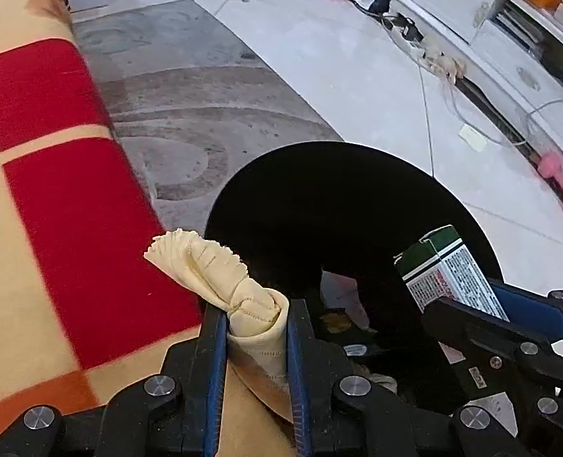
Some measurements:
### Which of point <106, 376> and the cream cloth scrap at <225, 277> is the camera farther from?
point <106, 376>

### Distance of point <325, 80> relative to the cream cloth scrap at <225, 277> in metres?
1.156

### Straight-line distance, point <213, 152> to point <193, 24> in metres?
0.629

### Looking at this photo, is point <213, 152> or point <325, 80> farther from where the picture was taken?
point <325, 80>

